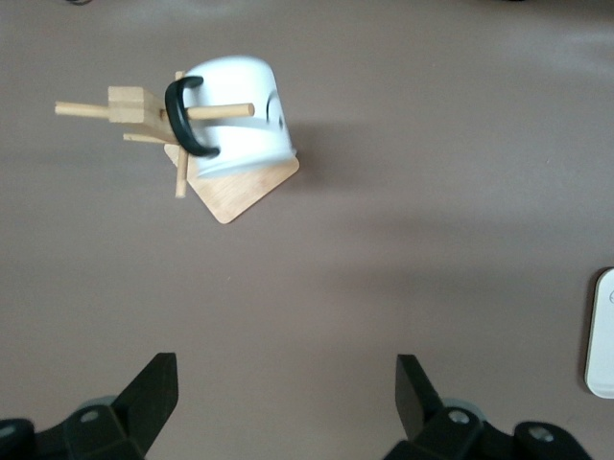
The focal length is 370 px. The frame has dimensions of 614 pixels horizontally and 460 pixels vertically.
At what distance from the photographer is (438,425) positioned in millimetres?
102

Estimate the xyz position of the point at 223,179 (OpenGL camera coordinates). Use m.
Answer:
(-0.139, 0.087, -0.592)

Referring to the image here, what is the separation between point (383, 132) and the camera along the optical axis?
0.589 metres

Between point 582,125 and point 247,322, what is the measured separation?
2.050ft

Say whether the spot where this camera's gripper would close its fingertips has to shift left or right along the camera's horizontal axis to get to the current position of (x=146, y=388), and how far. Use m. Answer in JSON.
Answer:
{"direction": "left", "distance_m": 0.045}

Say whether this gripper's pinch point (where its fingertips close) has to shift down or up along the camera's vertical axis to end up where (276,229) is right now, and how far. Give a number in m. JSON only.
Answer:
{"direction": "up", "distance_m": 0.070}

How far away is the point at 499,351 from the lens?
620 mm

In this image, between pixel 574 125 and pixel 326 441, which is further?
pixel 326 441

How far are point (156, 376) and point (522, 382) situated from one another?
0.676 m

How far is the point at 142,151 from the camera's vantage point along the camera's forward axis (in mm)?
599

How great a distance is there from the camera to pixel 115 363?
635 millimetres

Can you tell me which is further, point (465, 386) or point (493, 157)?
point (465, 386)

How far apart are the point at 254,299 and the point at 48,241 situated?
1.177 feet

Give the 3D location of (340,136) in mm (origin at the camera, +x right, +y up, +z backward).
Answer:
(48, 155, -591)

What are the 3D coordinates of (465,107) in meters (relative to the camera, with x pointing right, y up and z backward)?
(0.245, 0.199, -0.582)

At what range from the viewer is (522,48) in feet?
1.874

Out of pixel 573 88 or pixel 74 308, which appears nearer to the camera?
pixel 573 88

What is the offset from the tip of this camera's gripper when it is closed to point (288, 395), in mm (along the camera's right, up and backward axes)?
(-27, -215, -471)

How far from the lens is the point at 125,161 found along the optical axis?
23.67 inches

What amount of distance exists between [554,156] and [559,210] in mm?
87

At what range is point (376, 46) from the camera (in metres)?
0.576

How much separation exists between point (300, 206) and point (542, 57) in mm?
442

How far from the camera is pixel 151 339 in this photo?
630 mm

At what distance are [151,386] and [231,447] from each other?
2.022ft

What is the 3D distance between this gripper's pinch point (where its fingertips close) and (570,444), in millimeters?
105
